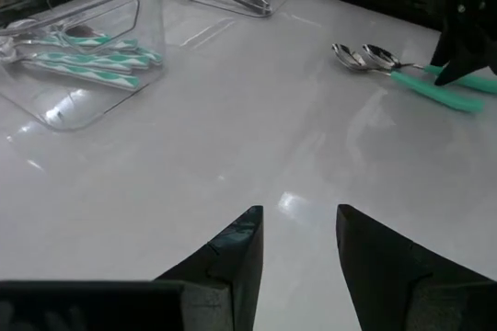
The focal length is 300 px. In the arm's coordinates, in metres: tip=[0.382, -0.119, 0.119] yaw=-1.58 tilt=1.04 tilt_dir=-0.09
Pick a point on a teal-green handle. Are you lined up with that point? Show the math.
Teal-green handle: pixel (467, 105)
Where the gripper would land, going straight down: (259, 309)
Offset right in the picture ~ 0.240 m
Offset up in the picture ~ 0.224 m
Picture right, in the arm's axes = (cos(yaw), sin(yaw)) = (cos(-1.58), sin(-1.58)) = (-0.009, -1.000)
Picture up, in the arm's axes = (-sin(yaw), cos(yaw)) = (1.000, -0.009)
Move = offset right * picture right + offset up * picture up = 0.240 * (-0.009, -1.000) + 0.224 * (1.000, -0.009) = (0.222, -0.242) m
New position = tip + move = (0.382, -0.119) + (0.222, -0.242) = (0.604, -0.361) m
Distance to move = sqrt(0.222**2 + (-0.242)**2) = 0.328 m
Lined up (within 0.02 m)? 0.328 >= 0.02, so no
